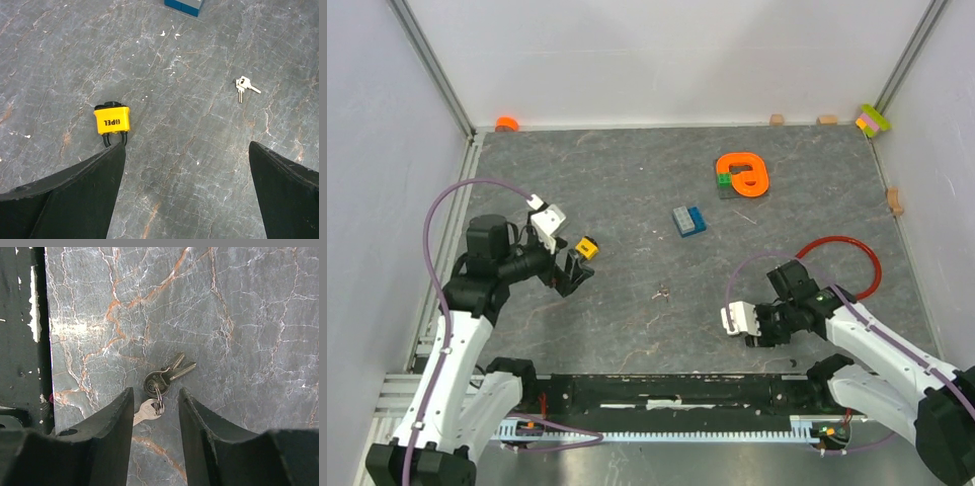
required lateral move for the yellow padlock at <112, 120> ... left
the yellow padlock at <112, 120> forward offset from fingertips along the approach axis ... 11 cm
